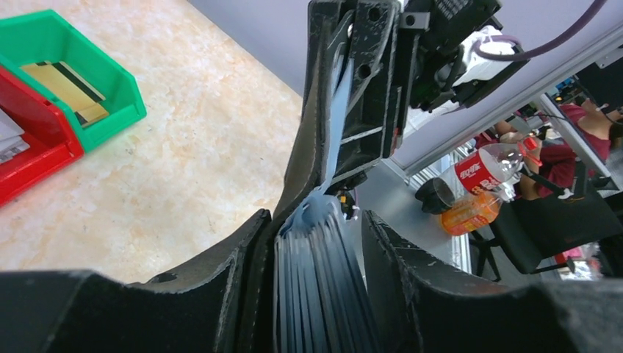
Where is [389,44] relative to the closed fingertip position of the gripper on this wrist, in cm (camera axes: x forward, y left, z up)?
(3.9, -4.4, 9.8)

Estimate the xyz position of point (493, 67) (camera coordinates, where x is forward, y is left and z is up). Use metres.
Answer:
(0.439, -0.247, 0.153)

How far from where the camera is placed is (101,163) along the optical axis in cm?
46.6

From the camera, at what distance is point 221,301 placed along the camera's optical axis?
0.066 m

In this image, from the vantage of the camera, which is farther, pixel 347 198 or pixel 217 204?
pixel 347 198

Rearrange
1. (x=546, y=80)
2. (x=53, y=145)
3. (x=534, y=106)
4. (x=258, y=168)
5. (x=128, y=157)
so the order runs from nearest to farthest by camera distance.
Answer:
1. (x=53, y=145)
2. (x=128, y=157)
3. (x=258, y=168)
4. (x=546, y=80)
5. (x=534, y=106)

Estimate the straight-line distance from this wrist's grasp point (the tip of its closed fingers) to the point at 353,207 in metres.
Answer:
0.614

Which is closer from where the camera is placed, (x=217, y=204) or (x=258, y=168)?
(x=217, y=204)

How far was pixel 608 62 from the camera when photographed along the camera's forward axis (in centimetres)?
78.0

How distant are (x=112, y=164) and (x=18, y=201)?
0.385 feet

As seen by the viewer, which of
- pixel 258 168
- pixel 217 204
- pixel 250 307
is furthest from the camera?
pixel 258 168

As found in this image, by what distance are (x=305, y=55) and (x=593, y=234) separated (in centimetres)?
256.9

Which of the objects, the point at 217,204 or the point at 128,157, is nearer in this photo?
the point at 128,157

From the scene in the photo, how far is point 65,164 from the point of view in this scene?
40.8 centimetres

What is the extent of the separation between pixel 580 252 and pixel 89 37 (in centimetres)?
417.3

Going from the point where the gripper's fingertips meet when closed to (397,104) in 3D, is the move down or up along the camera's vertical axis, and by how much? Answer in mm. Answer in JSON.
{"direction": "up", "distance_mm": 67}

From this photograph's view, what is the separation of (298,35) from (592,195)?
258.9 centimetres

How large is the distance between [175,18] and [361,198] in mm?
611

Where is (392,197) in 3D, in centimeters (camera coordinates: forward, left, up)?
(89.3, -21.4, -5.9)

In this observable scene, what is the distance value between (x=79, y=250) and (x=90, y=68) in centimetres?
27.9

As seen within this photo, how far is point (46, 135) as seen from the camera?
0.414m

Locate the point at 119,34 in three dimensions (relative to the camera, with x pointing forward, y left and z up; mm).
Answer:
(604, 380, 273)

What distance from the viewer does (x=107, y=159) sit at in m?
0.475

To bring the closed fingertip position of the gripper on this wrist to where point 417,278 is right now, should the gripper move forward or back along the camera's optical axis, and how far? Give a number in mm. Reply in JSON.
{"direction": "back", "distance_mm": 77}

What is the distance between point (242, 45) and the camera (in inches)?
34.90

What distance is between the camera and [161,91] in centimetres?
59.7

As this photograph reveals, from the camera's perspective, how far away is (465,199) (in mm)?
914
